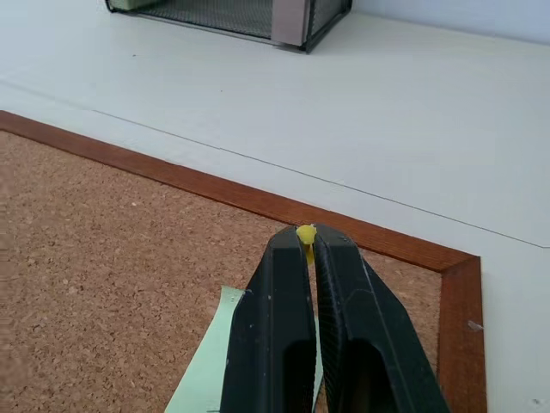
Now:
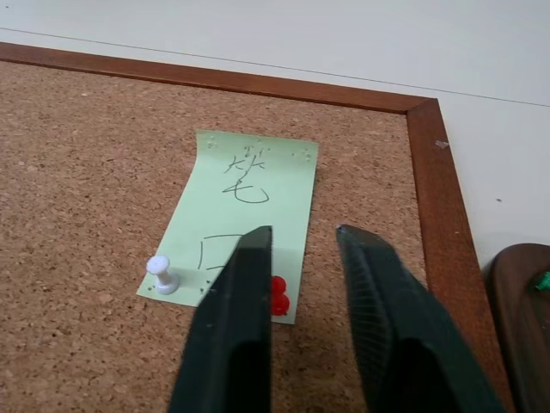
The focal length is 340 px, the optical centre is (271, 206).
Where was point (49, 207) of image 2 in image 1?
[77, 342]
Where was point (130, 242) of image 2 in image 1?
[139, 401]
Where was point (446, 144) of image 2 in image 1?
[480, 327]
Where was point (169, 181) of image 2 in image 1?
[189, 328]
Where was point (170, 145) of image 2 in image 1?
[198, 281]
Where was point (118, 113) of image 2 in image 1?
[159, 231]
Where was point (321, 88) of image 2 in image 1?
[358, 227]
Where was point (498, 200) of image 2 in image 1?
[535, 400]
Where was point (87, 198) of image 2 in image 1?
[112, 336]
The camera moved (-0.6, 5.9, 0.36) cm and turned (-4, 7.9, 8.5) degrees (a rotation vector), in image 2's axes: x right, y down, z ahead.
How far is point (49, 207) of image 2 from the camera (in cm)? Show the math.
Match in image 1: (77, 342)
Lens distortion: small
Corrected for the turn = (77, 342) rotated by (4, -7.9, -8.5) degrees = (39, 358)
Shift in y = 358 - 207 = 151 px
Pixels from centre = 358 - 206 = 152 px
Depth = (focal length * move down - pixels from centre * move ahead) / shift = (340 * 5.9 - 152 * 0.36) / 151 = (2006 - 54.72) / 151 = 1951.28 / 151 = 12.9 cm
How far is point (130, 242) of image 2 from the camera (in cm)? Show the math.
Match in image 1: (139, 401)
Lens distortion: small
Corrected for the turn = (139, 401) rotated by (4, -7.9, -8.5) degrees = (119, 402)
Shift in y = 402 - 242 = 160 px
Pixels from centre = 402 - 206 = 196 px
Depth = (focal length * move down - pixels from centre * move ahead) / shift = (340 * 5.9 - 196 * 0.36) / 160 = (2006 - 70.56) / 160 = 1935.44 / 160 = 12.1 cm
